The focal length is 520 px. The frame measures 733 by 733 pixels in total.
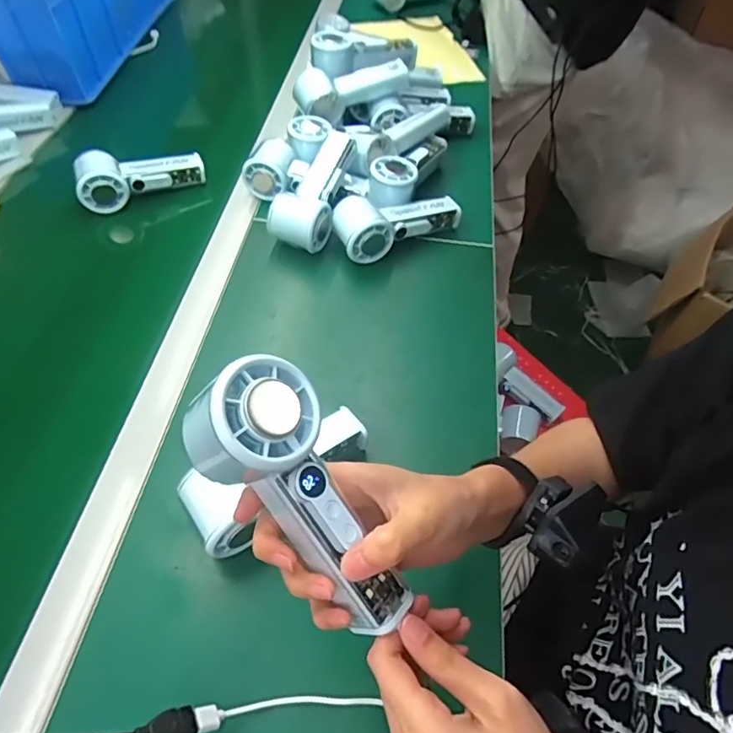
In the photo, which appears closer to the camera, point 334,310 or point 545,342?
point 334,310

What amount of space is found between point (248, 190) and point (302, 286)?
179mm

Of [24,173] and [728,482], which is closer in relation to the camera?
[728,482]

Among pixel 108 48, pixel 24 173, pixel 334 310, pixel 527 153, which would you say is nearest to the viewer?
pixel 334 310

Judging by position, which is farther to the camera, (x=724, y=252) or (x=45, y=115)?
(x=724, y=252)

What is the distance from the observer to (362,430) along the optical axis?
44.9 cm

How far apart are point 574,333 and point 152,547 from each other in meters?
1.388

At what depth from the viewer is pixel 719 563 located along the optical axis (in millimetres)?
262

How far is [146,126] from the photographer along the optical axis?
3.429 ft

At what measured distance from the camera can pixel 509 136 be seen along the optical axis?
104.8 centimetres

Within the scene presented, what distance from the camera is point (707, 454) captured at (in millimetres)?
276

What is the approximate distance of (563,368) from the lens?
1.534 m

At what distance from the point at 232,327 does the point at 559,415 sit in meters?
0.524

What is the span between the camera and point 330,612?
10.87 inches

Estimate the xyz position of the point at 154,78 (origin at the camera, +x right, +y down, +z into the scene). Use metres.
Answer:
(-0.433, -0.588, 1.050)

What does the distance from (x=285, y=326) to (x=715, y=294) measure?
3.608 ft

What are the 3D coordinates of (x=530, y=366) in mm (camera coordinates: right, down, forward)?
(280, -1, 898)

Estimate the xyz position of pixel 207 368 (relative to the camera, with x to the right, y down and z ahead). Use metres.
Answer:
(-0.156, 0.001, 0.511)

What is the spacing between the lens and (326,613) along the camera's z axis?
0.277 m

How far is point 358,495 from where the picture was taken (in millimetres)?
293

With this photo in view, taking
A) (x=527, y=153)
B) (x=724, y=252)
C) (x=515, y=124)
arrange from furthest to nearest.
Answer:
(x=724, y=252) > (x=527, y=153) > (x=515, y=124)

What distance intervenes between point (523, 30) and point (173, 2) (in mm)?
751

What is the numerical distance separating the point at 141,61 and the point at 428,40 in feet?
1.863
